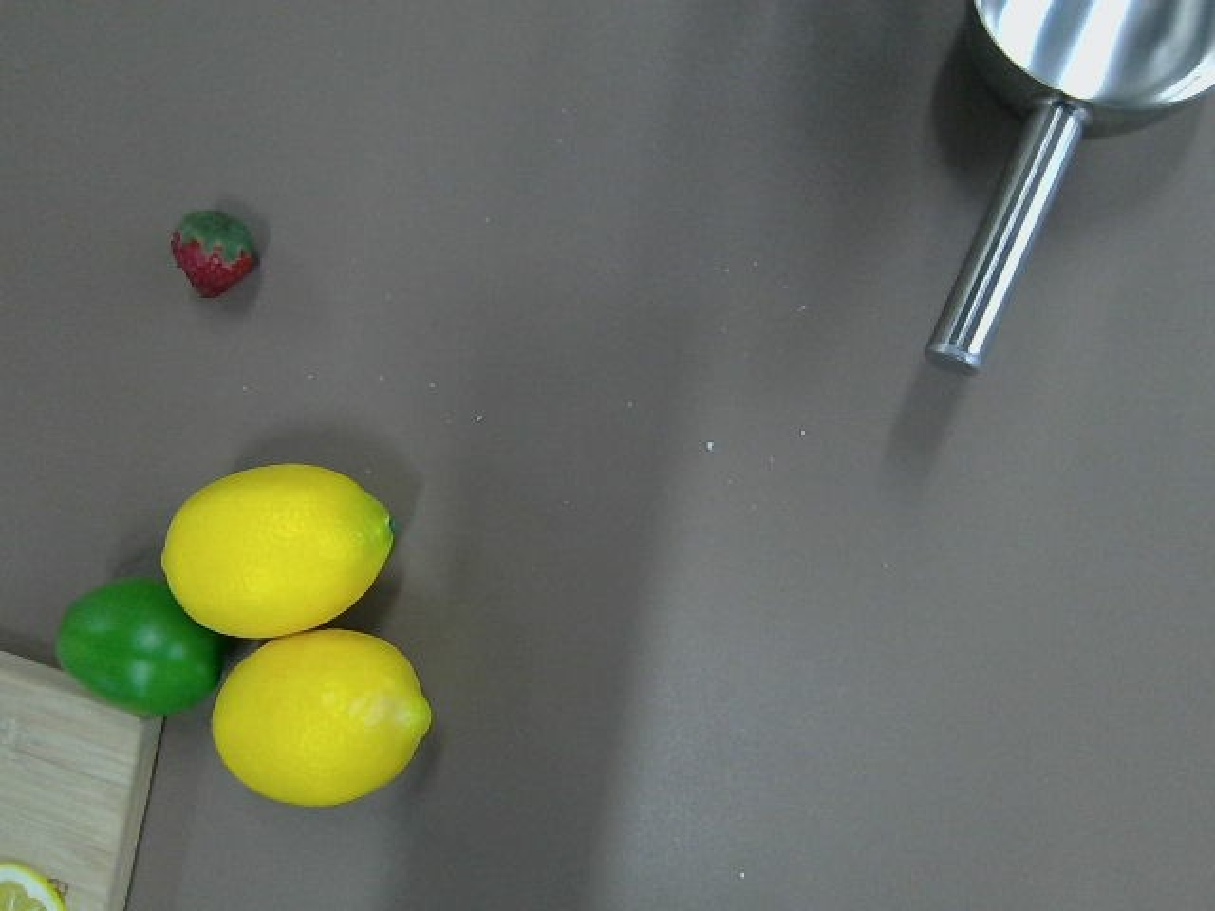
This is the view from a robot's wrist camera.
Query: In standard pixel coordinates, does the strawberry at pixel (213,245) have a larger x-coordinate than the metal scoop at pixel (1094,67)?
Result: no
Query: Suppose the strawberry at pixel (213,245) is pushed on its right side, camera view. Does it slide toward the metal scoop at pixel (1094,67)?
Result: no
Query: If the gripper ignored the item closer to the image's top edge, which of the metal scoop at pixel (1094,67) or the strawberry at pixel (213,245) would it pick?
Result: the strawberry
